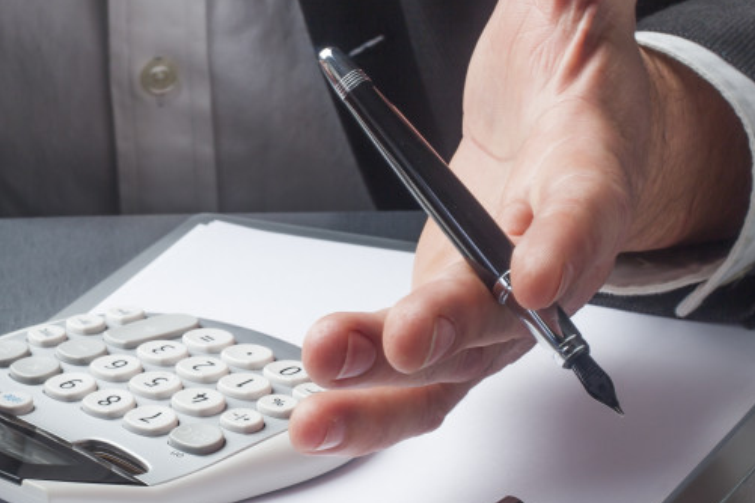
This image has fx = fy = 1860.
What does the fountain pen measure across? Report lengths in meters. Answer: 0.013
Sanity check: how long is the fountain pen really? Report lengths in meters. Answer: 0.131
